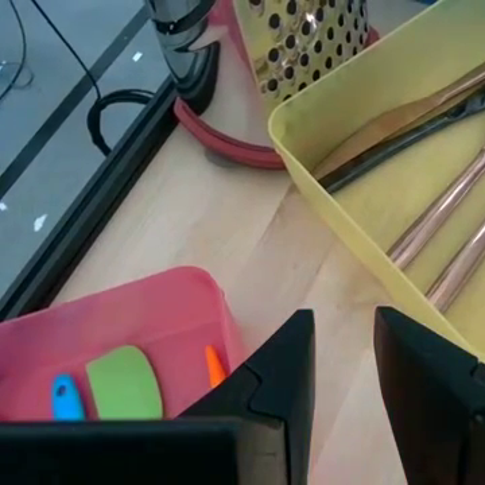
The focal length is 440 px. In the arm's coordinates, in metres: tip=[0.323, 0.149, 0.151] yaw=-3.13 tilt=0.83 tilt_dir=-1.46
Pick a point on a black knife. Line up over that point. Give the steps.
Black knife: at (404, 138)
Spot straight below the gripper: (350, 406)
Error right in the image ≈ 0.048 m
Error up in the image ≈ 0.179 m
Image right, in the arm's axes = (cos(yaw), sin(yaw)) = (cos(-3.13), sin(-3.13)) = (-1.000, -0.012)
Image up, in the arm's axes = (-sin(yaw), cos(yaw)) = (0.012, -1.000)
Move = error right × image right + error up × image up = 0.048 × (-1.000, -0.012) + 0.179 × (0.012, -1.000) = (-0.046, -0.180) m
New position = tip + move = (0.323, 0.149) + (-0.046, -0.180) = (0.277, -0.031) m
Length of the move = √((-0.046)² + (-0.180)²) = 0.186 m
Already lined up (within 0.02 m)? 0.186 ≥ 0.02, so no
